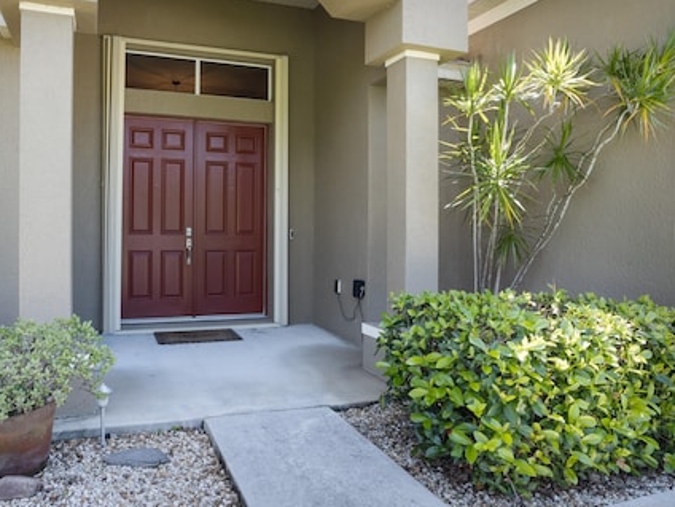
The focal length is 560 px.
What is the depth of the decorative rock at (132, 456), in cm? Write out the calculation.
Edge pixels: (104, 457), (169, 457)
Real size ≈ 36.3 cm
Size in the image = 169 − 104 = 65 px
Distance from the camera = focal length × real size / size in the image = 560 × 36.3 / 65 = 312.7 cm
